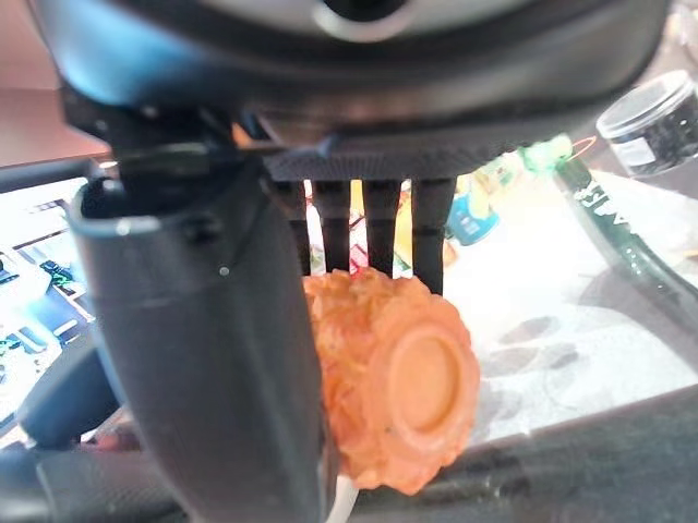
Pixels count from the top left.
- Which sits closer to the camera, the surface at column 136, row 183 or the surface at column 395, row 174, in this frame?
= surface at column 136, row 183
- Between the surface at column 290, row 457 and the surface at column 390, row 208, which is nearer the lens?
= surface at column 290, row 457
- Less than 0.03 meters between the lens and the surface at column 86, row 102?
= no
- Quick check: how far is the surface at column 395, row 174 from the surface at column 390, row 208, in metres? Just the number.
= 0.062
